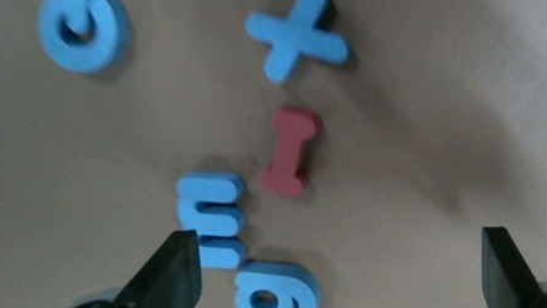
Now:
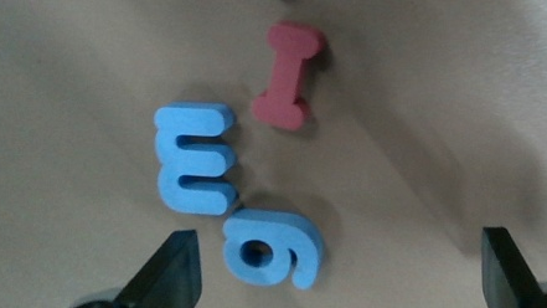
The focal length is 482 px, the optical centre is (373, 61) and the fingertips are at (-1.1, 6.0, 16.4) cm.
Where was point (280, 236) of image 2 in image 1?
[284, 286]
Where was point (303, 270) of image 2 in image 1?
out of view
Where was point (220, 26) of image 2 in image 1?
[232, 110]
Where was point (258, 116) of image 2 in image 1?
[265, 185]
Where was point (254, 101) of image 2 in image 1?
[262, 172]
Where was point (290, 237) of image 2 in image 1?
[293, 287]
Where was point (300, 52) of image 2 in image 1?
[300, 134]
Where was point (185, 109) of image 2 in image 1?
[202, 180]
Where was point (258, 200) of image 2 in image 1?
[265, 255]
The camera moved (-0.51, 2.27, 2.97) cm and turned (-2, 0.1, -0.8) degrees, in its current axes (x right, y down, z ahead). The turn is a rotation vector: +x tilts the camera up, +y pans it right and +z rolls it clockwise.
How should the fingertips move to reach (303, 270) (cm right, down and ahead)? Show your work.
In image 1: out of view, so can't triangulate
Estimated depth ≈ 15.8 cm
Right of the camera = (x − centre x) × depth / focal length = (303 − 373) × 15.8 / 482 = -2.3 cm
Down from the camera = (y − centre y) × depth / focal length = (270 − 61) × 15.8 / 482 = 6.9 cm
From the fingertips = (right, down, depth) − fingertips = (-2.3, 6.9, 15.8) − (-1.1, 6.0, 16.4) = (-1.2, 0.9, -0.6) cm
Between the fingers? yes
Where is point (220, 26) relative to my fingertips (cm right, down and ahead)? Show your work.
In image 1: (232, 110)
Lens distortion: small
Without the rotation = (232, 110) rotated by (2, -0.1, 0.8) degrees = (231, 91)
Disparity in y = 91 − 26 = 65 px
Pixels from centre = 91 − 61 = 30 px
Depth = (focal length × move down − pixels from centre × move ahead) / disparity = (482 × 2.27 − 30 × 2.97) / 65 = (1094.14 − 89.1) / 65 = 1005.04 / 65 = 15.5 cm
Right of the camera = (x − centre x) × depth / focal length = (220 − 373) × 15.5 / 482 = -4.9 cm
Down from the camera = (y − centre y) × depth / focal length = (26 − 61) × 15.5 / 482 = -1.1 cm
From the fingertips = (right, down, depth) − fingertips = (-4.9, -1.1, 15.5) − (-1.1, 6.0, 16.4) = (-3.8, -7.1, -0.9) cm
Between the fingers? no
